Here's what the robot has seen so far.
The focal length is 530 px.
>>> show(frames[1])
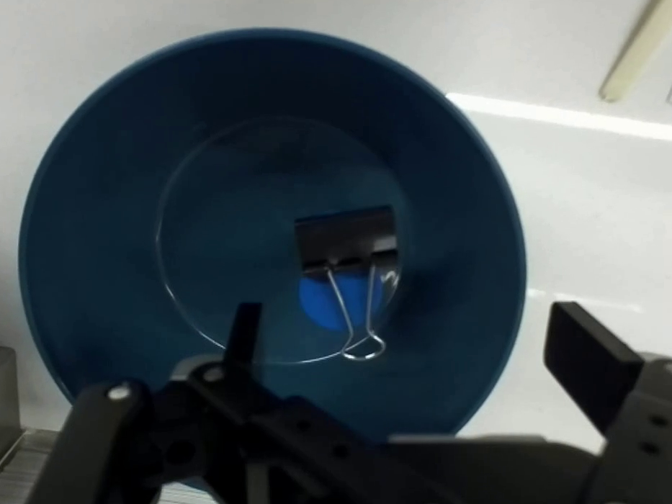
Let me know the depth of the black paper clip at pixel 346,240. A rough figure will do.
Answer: 0.18 meters
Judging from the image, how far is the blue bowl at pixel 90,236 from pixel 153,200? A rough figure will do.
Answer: 0.03 meters
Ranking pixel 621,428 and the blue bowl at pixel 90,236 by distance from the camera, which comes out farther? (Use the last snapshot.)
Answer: The blue bowl at pixel 90,236
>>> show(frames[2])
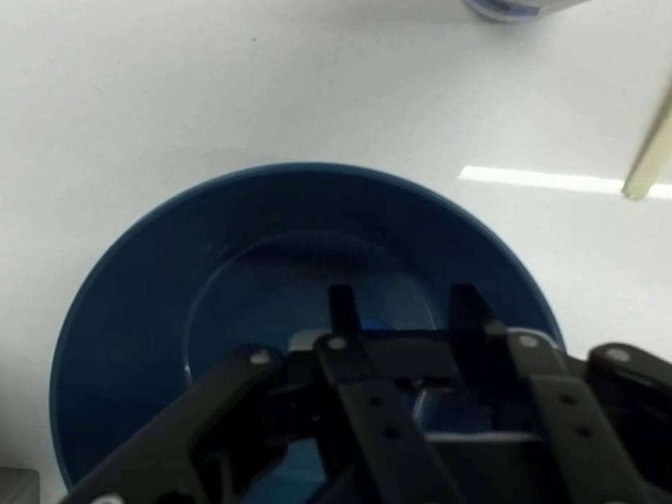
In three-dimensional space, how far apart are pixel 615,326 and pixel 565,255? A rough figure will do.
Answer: 0.04 meters
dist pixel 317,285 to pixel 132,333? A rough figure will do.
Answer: 0.08 meters
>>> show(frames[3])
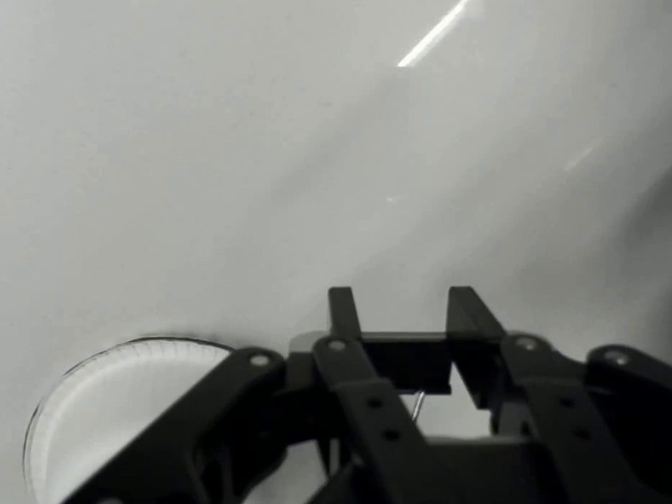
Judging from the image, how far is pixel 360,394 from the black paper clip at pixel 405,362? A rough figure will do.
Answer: 0.05 meters
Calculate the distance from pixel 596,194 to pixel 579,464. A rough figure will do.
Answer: 0.18 meters
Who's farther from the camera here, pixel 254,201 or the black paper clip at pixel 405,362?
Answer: Pixel 254,201
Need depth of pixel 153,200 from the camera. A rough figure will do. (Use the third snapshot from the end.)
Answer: 0.23 meters
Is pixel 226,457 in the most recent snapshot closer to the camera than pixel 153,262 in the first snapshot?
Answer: Yes
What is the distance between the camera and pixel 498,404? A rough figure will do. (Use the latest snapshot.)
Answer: 0.13 meters
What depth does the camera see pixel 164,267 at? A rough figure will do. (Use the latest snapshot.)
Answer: 0.23 meters
